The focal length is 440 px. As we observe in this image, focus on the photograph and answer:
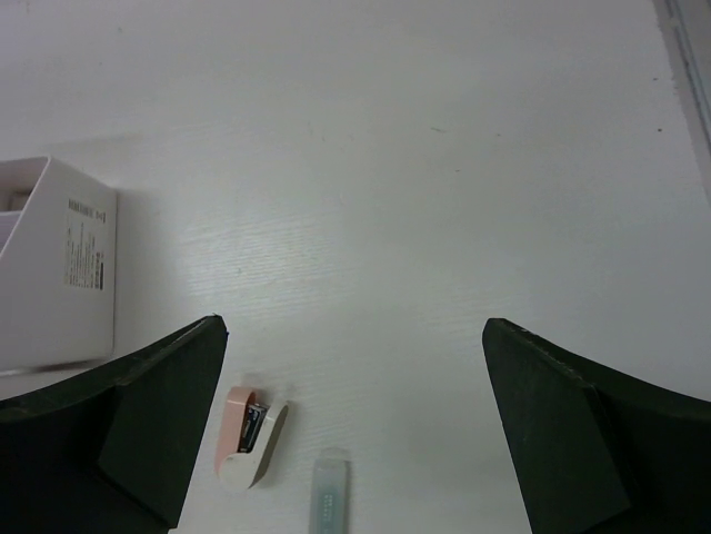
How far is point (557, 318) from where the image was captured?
307mm

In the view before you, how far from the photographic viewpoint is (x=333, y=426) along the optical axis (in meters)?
0.316

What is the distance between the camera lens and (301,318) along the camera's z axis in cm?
33.0

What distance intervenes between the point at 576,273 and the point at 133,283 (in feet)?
1.112

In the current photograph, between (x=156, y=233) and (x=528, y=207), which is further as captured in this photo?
(x=156, y=233)

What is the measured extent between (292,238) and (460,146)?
147mm

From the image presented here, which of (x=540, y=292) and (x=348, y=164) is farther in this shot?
(x=348, y=164)

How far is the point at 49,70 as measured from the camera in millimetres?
393

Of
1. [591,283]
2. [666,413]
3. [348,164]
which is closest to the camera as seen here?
[666,413]

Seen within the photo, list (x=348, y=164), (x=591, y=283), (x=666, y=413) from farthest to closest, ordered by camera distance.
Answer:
(x=348, y=164) > (x=591, y=283) > (x=666, y=413)

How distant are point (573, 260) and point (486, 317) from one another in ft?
0.245

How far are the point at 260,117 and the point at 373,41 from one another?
4.39 inches

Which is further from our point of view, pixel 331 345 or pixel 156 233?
pixel 156 233

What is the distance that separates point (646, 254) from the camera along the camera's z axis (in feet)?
1.003

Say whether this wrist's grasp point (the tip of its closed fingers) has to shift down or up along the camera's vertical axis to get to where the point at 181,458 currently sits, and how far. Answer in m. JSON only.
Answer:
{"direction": "down", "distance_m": 0.030}

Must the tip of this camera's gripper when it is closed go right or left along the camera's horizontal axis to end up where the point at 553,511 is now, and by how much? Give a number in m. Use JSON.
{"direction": "right", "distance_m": 0.045}

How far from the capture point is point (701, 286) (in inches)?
11.73

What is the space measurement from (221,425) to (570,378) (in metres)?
0.271

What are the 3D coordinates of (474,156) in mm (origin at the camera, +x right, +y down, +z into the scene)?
(94, -83, 332)

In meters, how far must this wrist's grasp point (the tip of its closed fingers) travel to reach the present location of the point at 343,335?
0.179

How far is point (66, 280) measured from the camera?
29.9cm

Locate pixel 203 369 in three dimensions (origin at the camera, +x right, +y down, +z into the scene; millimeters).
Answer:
(-44, 31, 131)

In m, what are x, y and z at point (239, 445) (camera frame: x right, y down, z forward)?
(-0.078, 0.124, 0.301)

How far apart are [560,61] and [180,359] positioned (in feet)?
1.154

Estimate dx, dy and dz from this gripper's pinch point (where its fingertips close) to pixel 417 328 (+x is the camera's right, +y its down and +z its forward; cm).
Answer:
(4.7, 2.5, 16.9)

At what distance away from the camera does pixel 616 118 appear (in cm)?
32.3

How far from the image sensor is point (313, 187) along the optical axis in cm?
34.5
